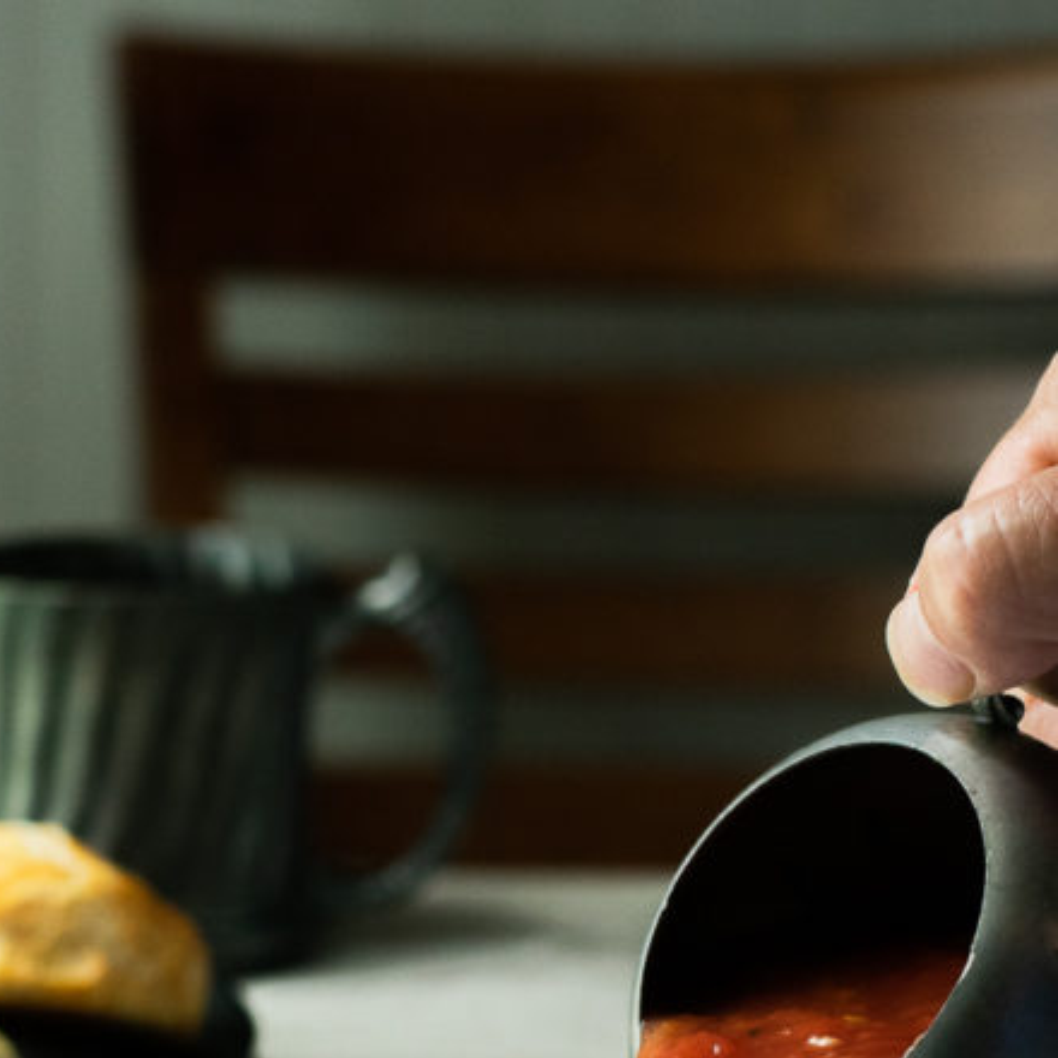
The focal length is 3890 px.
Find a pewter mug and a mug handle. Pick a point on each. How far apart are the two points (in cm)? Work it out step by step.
Pewter mug: at (193, 715), depth ~ 85.7 cm
Mug handle: at (467, 708), depth ~ 91.0 cm
Difference across the image ~ 6.2 cm
Depth difference = 91.0 - 85.7 = 5.3 cm
Distance = sqrt(difference across the image**2 + depth difference**2) = sqrt(6.2**2 + 5.3**2) = 8.2 cm
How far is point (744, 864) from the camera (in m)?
0.57
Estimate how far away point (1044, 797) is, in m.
0.53
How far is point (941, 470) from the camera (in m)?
1.18
